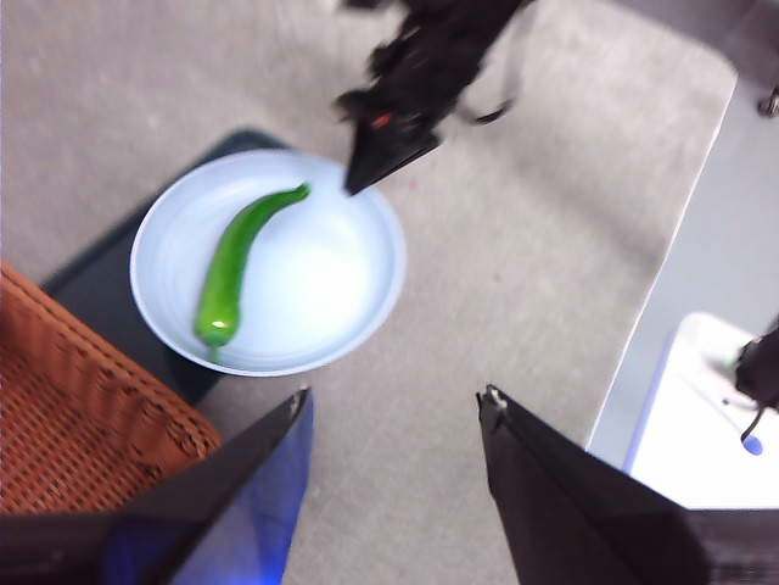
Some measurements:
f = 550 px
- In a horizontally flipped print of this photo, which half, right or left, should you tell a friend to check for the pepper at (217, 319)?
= right
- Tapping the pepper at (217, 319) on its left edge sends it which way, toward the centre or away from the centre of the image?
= toward the centre
